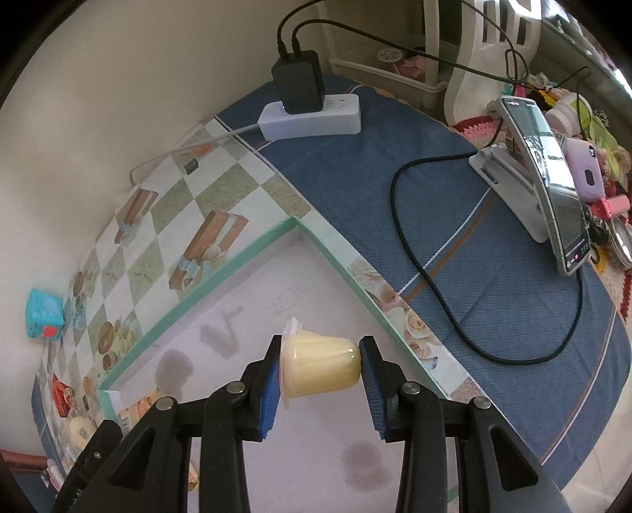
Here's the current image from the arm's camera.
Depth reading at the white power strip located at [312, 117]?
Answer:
approx. 0.219 m
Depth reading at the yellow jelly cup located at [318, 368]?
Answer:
approx. 0.106 m
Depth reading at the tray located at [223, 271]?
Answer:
approx. 0.178 m
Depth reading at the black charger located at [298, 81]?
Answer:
approx. 0.178 m
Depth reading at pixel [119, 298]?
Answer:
approx. 0.233 m
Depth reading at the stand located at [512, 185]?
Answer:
approx. 0.170 m
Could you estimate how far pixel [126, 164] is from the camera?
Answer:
approx. 0.267 m
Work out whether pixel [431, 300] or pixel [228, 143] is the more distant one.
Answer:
pixel [228, 143]
